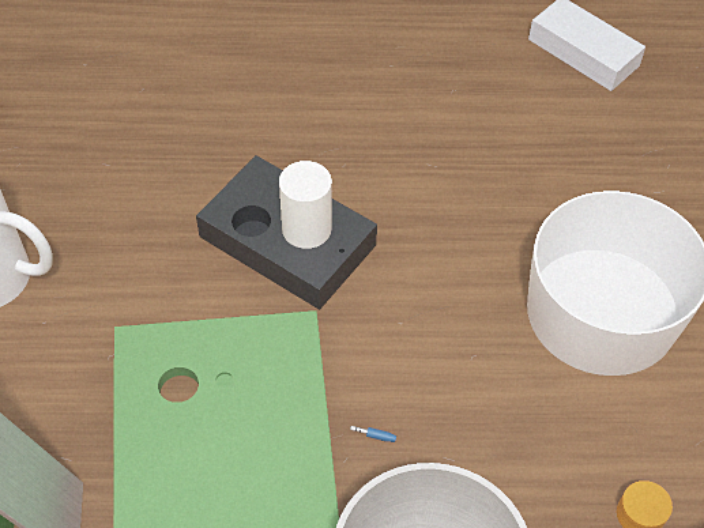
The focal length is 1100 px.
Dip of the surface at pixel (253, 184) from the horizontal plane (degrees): 0°
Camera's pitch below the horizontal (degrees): 54°
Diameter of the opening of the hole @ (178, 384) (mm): 33mm
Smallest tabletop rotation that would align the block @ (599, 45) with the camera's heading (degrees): 48°
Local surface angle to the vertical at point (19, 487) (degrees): 16°
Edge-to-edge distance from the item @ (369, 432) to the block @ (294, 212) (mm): 116mm
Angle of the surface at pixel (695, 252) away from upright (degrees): 3°
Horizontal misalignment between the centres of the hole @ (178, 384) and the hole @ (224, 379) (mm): 37mm
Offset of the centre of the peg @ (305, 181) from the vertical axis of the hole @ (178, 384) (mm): 176mm
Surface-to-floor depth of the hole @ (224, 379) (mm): 3mm
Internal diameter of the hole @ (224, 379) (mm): 14mm
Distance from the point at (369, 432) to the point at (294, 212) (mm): 188mm
